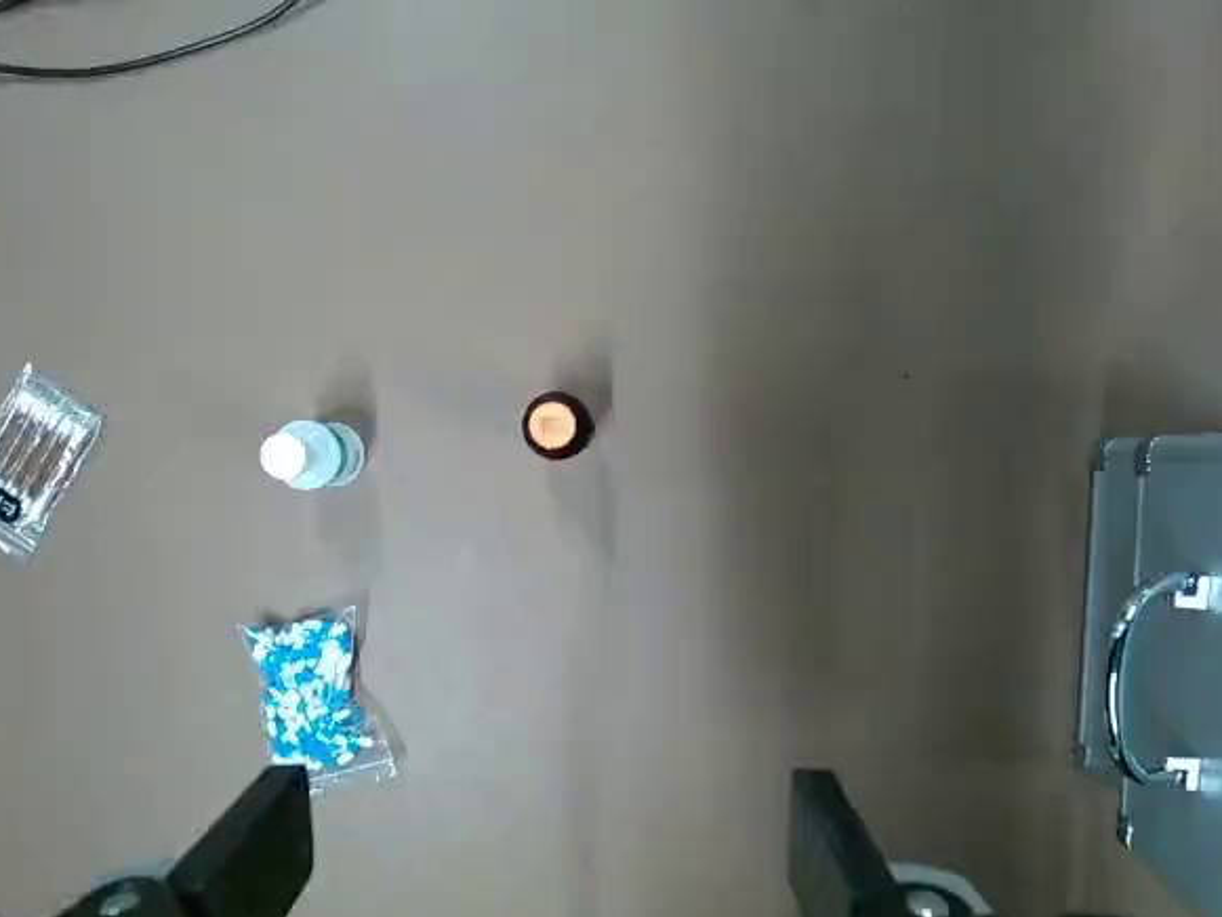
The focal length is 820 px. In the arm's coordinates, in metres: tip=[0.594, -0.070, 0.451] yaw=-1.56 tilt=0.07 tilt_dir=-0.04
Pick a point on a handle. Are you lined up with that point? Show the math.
Handle: at (1187, 587)
Spot straight below the gripper: (596, 547)
Gap right in the picture ≈ 0.312 m
Gap up in the picture ≈ -0.004 m
Picture right, in the arm's axes = (cos(yaw), sin(yaw)) = (cos(-1.56), sin(-1.56)) = (0.011, -1.000)
Picture up, in the arm's axes = (-sin(yaw), cos(yaw)) = (1.000, 0.011)
Move = gap right × picture right + gap up × picture up = 0.312 × (0.011, -1.000) + (-0.004) × (1.000, 0.011) = (-0.001, -0.312) m
Target = tip + move = (0.594, -0.070) + (-0.001, -0.312) = (0.593, -0.382) m
Length of the move = √((-0.001)² + (-0.312)²) = 0.312 m
Lined up (within 0.02 m)? 0.312 ≥ 0.02, so no
